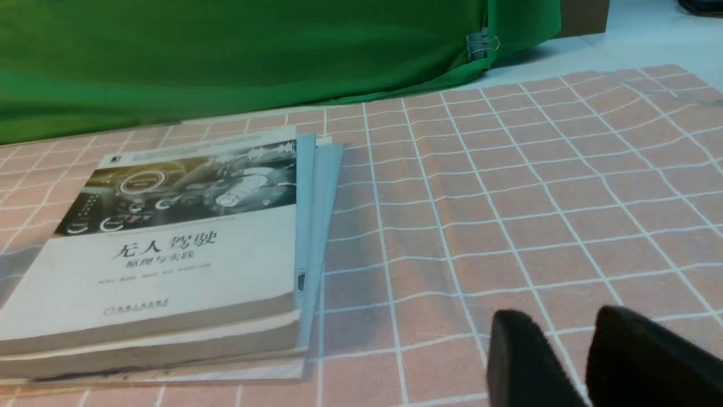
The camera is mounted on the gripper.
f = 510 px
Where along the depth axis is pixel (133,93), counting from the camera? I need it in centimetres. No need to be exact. 61 cm
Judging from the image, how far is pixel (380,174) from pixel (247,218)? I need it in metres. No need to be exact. 0.15 m
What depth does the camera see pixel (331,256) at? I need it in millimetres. 377 mm
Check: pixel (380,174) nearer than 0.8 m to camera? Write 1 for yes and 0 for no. 1
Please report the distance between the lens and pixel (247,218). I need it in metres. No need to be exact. 0.35 m
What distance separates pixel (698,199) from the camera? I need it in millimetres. 365 mm
